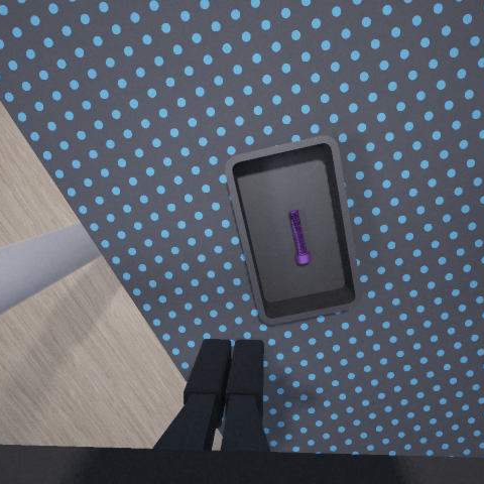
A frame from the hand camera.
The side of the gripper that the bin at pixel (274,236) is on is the right.
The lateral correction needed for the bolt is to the right.
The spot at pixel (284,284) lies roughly 32.1 centimetres from the fingertips.
